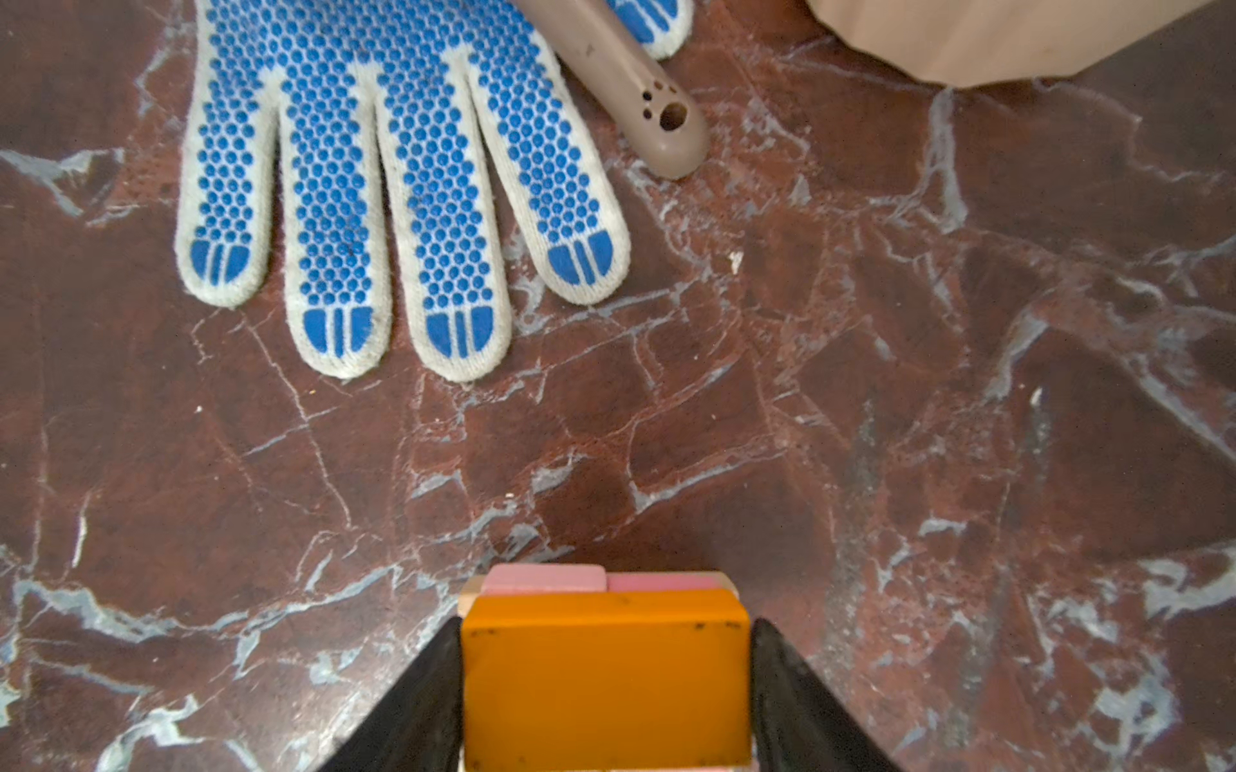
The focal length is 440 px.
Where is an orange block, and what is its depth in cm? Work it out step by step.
Location: (602, 679)
Endpoints: (463, 685), (748, 677)
Size in pixels = sqrt((748 - 463)^2 + (685 - 677)^2) = 285 px
Actual size ≈ 5.7 cm
Depth = focal length * actual size / size in pixels = 440 * 5.7 / 285 = 8.8 cm
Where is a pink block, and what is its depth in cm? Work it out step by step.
Location: (512, 577)
Endpoints: (484, 579), (606, 579)
Size in pixels = 606 - 484 = 122 px
Actual size ≈ 2.9 cm
Depth = focal length * actual size / size in pixels = 440 * 2.9 / 122 = 10.5 cm
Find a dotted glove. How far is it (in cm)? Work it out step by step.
Location: (367, 84)
Endpoints: (181, 190), (611, 190)
Size in pixels = 611 - 181 = 430 px
Actual size ≈ 12.5 cm
Depth = focal length * actual size / size in pixels = 440 * 12.5 / 430 = 12.8 cm
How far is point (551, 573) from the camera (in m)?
0.109
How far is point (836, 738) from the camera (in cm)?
6.2
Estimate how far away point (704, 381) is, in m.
0.134
